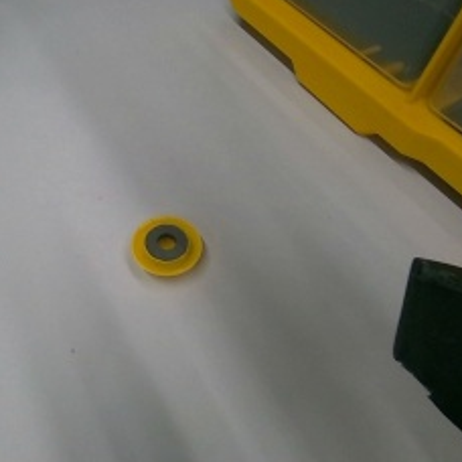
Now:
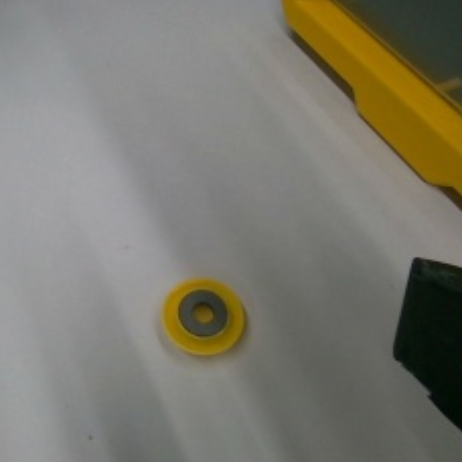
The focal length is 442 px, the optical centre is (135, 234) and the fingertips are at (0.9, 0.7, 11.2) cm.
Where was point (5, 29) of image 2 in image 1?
out of view
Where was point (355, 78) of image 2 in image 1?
[294, 52]
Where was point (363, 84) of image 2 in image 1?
[301, 56]
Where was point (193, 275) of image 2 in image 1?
[157, 213]
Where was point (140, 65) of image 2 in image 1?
[107, 53]
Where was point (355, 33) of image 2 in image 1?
[292, 15]
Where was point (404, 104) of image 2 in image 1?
[334, 69]
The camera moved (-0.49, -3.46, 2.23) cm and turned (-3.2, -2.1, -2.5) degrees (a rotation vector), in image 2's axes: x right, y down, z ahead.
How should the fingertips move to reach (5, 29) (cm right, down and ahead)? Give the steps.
In image 1: out of view, so can't triangulate
Depth ~ 26.2 cm
Right of the camera ~ -7.8 cm
Down from the camera ~ -12.3 cm
Offset = (right, down, depth) - fingertips = (-7.8, -12.3, 26.2) - (0.9, 0.7, 11.2) = (-8.7, -13.0, 15.0) cm
Would the fingertips close on that exact spot? no
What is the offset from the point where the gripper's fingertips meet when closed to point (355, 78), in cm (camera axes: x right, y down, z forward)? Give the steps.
In image 1: (294, 52)
Lens distortion: small
Without the rotation = (294, 52) rotated by (3.2, 2.1, 2.5) degrees = (325, 27)
Parallax in y = 27 - 78 = -51 px
Pixels from centre = 27 - 234 = -207 px
Depth = (focal length * move down - pixels from centre * move ahead) / parallax = (442 * (-3.46) - (-207) * 2.23) / (-51) = (-1529.32 - (-461.61)) / (-51) = -1067.71 / (-51) = 20.9 cm
Right of the camera ~ 10.5 cm
Down from the camera ~ -7.5 cm
Offset = (right, down, depth) - fingertips = (10.5, -7.5, 20.9) - (0.9, 0.7, 11.2) = (9.6, -8.2, 9.7) cm
Would the fingertips close on that exact spot? no
